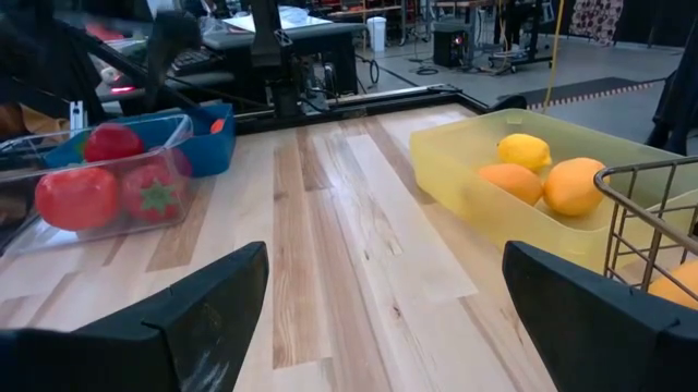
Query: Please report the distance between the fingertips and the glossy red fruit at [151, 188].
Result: 388 mm
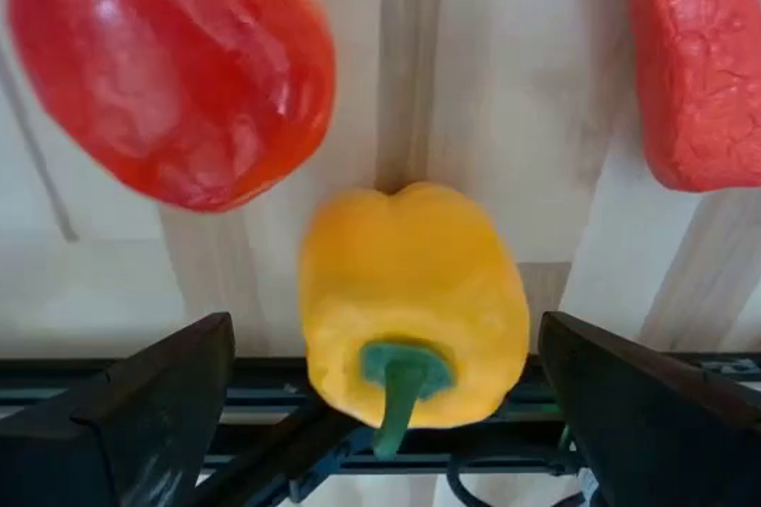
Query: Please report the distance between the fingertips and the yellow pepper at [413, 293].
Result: 13 mm
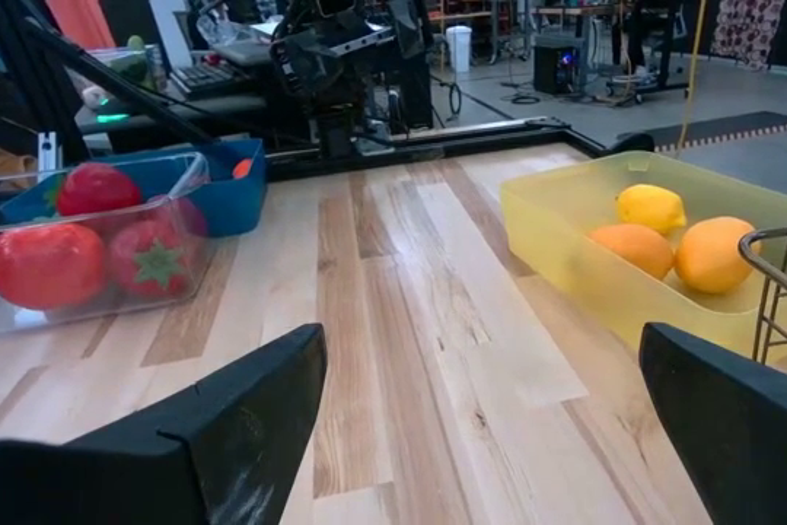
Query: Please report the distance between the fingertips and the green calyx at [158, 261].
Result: 395 mm
